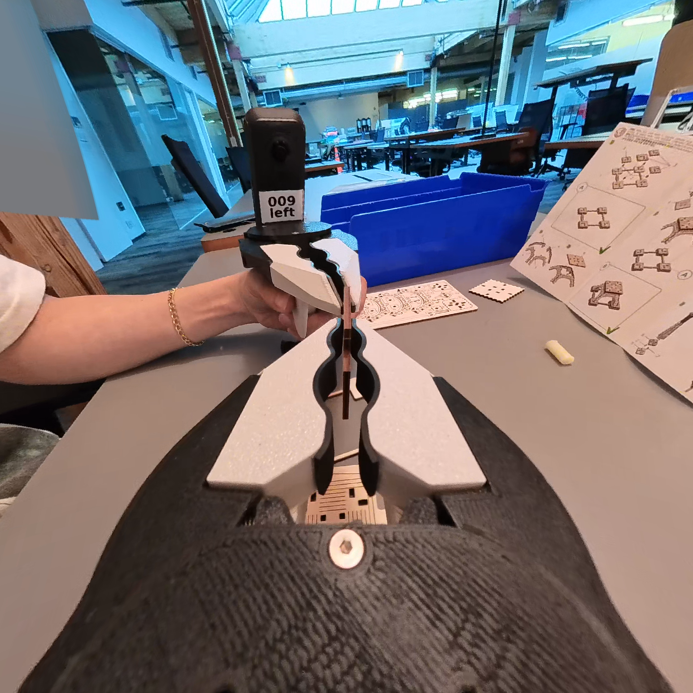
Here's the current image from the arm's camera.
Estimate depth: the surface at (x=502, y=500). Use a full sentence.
The distance between the lens and the surface at (x=502, y=500) is 2.4 in.
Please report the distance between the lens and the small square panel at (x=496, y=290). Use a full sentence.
The small square panel at (x=496, y=290) is at a depth of 14.5 in.
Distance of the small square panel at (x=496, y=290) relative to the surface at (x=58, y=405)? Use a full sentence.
The distance from the surface at (x=58, y=405) to the small square panel at (x=496, y=290) is 22.0 in.
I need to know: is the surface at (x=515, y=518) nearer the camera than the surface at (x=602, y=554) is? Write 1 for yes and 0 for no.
1
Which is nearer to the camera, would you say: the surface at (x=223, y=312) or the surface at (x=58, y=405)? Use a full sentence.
Looking at the surface at (x=223, y=312) and the surface at (x=58, y=405), what sits nearer the lens is the surface at (x=223, y=312).
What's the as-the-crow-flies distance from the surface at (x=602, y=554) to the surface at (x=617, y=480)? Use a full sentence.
The vector from the surface at (x=602, y=554) to the surface at (x=617, y=480) has a length of 1.9 in.
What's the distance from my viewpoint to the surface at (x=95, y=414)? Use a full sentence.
Relative to the camera, the surface at (x=95, y=414) sits at a depth of 10.6 in.
